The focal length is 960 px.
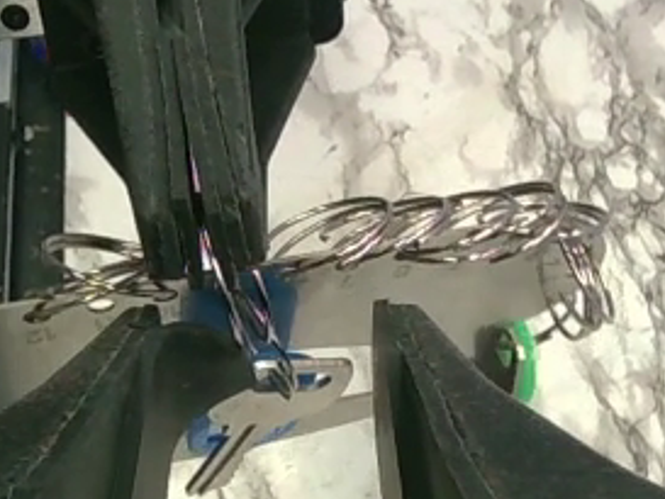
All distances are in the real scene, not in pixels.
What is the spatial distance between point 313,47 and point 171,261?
0.074 meters

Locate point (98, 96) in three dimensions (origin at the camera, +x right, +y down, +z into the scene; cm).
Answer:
(-4.3, -2.9, 17.5)

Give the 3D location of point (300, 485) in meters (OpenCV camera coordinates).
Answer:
(-0.016, 0.121, 0.496)

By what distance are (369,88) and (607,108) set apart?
16.9 cm

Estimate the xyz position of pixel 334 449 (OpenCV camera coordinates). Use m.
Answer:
(0.001, 0.104, 0.508)

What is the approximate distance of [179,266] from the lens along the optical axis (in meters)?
0.134

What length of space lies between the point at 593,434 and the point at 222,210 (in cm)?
44.3

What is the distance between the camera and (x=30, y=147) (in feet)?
1.936

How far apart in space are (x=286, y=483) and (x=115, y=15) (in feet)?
1.290

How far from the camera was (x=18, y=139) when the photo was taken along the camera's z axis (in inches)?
23.25

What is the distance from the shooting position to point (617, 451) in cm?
52.9

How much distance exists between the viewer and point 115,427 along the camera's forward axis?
4.14 inches

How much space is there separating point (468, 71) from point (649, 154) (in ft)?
0.442

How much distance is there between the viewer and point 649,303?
58.4cm

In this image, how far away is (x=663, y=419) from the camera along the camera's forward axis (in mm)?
545

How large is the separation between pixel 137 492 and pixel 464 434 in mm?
44

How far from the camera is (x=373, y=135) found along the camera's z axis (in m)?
0.623

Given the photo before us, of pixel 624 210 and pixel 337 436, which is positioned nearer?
pixel 337 436

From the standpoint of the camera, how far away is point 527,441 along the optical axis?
8.9 cm
